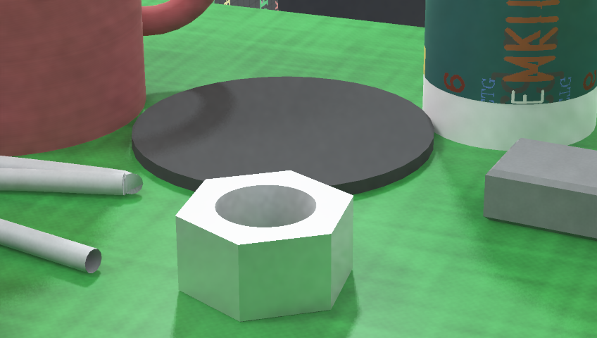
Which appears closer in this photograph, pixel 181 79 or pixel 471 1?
pixel 471 1

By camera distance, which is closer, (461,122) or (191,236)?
(191,236)

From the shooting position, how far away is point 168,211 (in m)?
0.392

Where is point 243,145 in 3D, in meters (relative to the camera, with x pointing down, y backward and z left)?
(-0.007, -0.425, 0.016)

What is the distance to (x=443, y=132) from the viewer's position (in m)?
0.440

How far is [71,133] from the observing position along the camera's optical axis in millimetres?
434

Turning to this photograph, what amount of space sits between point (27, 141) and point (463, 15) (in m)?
0.135

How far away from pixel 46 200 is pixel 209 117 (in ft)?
0.223

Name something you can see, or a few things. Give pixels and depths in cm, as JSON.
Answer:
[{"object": "coaster", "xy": [284, 133], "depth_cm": 43.4}]

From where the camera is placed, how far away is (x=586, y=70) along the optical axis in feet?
1.406

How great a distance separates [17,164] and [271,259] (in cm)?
11.0

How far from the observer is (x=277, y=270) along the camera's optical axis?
332 millimetres

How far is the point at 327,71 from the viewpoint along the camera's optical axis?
49.7 cm

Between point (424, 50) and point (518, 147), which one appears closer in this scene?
point (518, 147)

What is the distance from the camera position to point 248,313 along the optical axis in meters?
0.335

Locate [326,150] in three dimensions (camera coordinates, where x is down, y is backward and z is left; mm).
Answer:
(-5, -421, -8)

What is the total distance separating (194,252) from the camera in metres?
0.340

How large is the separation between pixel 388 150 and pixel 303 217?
0.233ft
